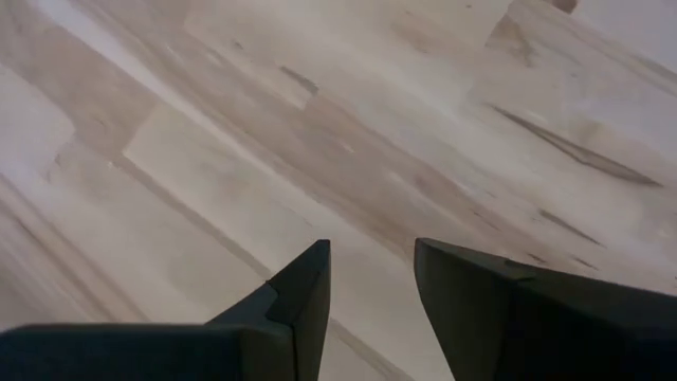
Input: what is distance of pixel [598, 275] to the camera
A: 77.5 centimeters
B: 18.2 centimeters
C: 37.5 centimeters
D: 8.8 centimeters
Output: B
Input: Checking: how far is pixel [24, 189] from pixel [215, 273]?
A: 14.2 centimeters
B: 7.9 centimeters
Output: A
Input: Need depth of pixel [145, 242] from the camera.
A: 20.9 centimeters
B: 38.2 centimeters
C: 69.8 centimeters
D: 127.6 centimeters
Output: A
Input: Tell me the distance from the viewpoint to pixel [350, 67].
A: 20.7 centimeters
B: 43.2 centimeters
Output: A
Input: Let me know the depth of pixel [24, 189].
A: 22.1 centimeters
B: 34.9 centimeters
Output: A
